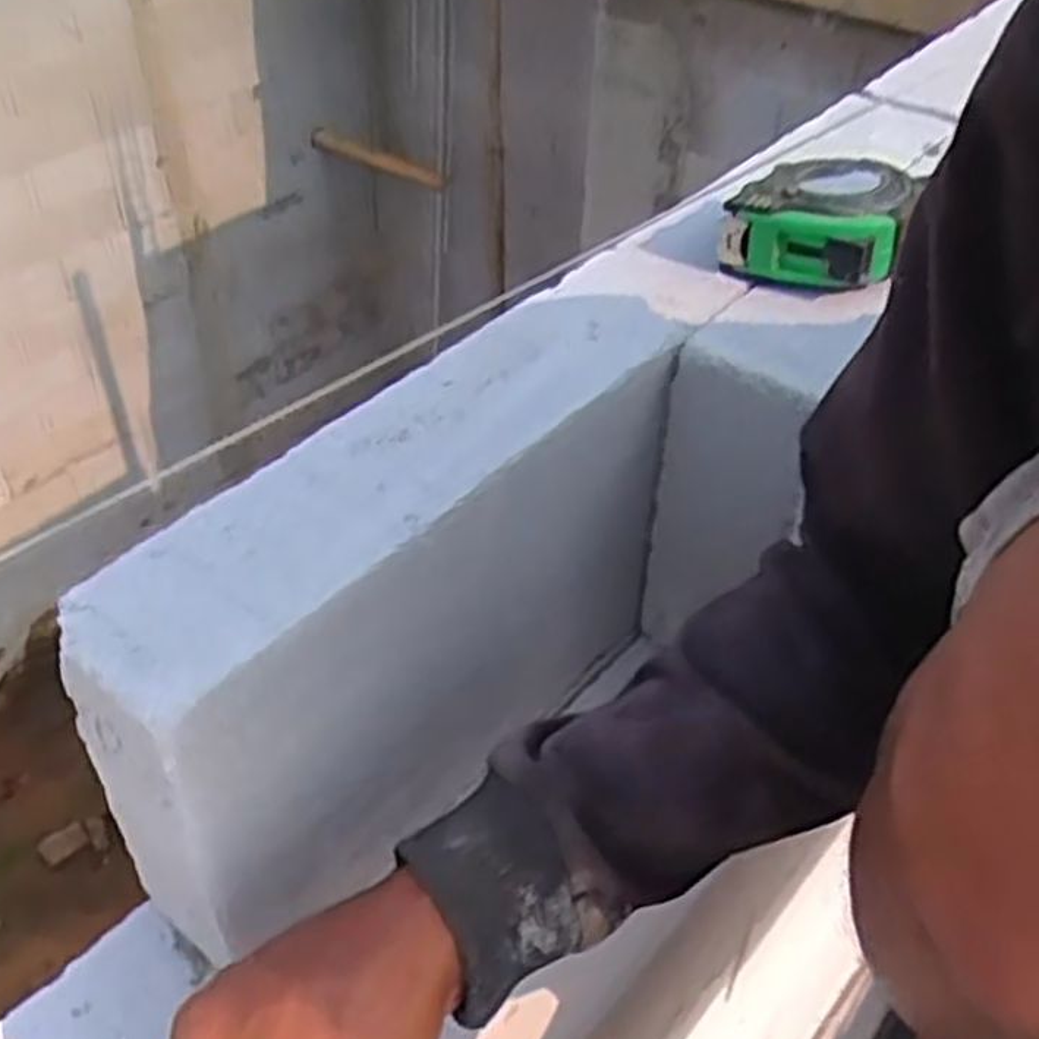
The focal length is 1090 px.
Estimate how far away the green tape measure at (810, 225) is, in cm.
52.6
